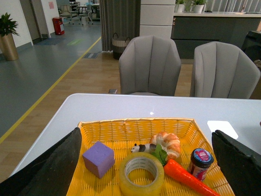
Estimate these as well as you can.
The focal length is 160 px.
does the yellow basket at <134, 124> fall within 40 in of gripper tips
(yes/no)
yes
